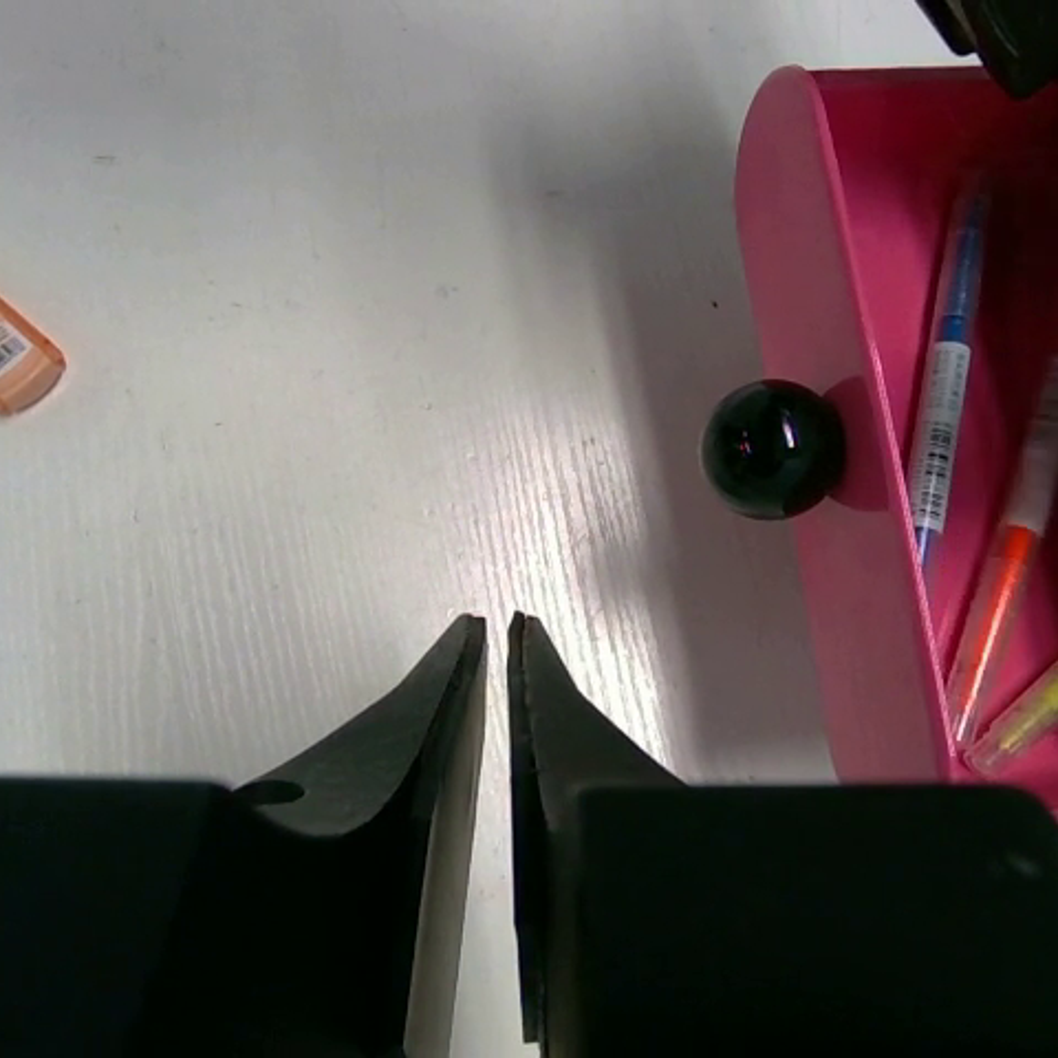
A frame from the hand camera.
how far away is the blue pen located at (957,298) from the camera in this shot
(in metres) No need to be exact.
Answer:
0.21 m
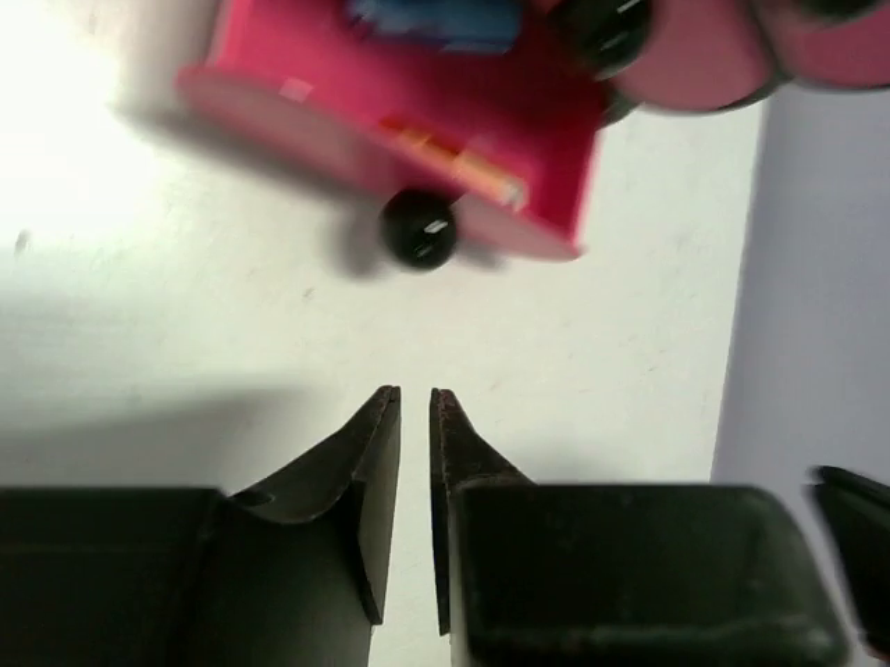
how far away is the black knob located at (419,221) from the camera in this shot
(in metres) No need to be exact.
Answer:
0.19 m
